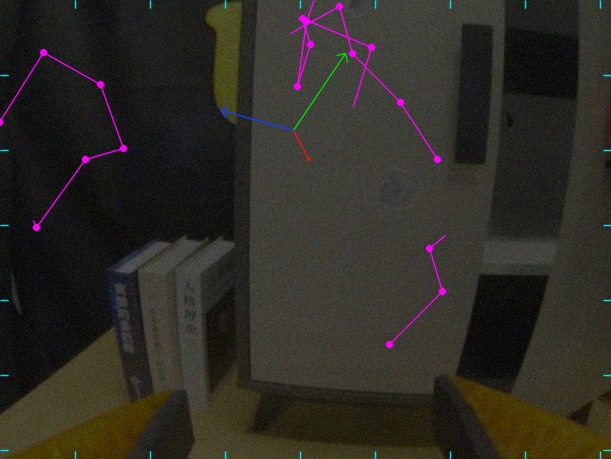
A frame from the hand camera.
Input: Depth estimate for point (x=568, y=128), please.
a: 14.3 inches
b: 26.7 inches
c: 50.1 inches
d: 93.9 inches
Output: b
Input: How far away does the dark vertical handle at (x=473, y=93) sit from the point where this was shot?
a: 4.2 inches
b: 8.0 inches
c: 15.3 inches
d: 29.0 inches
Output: c
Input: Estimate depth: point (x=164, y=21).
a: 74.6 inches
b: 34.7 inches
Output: b
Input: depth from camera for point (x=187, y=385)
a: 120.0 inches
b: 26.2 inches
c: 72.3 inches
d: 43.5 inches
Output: b
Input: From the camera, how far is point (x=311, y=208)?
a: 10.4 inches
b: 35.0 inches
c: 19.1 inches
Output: c
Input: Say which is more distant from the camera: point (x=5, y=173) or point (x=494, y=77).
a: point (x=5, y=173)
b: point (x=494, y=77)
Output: a
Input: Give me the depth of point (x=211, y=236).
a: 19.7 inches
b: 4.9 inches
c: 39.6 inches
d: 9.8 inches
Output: c
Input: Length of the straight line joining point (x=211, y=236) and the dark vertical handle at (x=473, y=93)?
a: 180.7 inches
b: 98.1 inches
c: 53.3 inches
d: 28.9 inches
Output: d
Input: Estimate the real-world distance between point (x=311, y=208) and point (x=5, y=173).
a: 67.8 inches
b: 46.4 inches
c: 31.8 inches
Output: c
